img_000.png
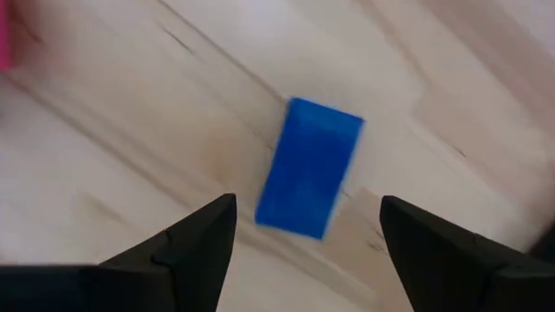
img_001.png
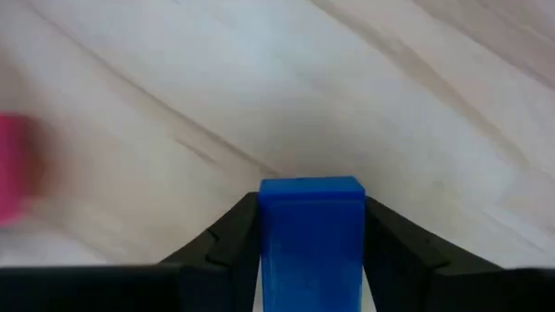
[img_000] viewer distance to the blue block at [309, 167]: 133 mm
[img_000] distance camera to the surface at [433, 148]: 154 mm
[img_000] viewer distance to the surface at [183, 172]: 146 mm
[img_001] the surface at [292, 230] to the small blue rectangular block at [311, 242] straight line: 7 mm
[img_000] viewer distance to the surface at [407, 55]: 144 mm
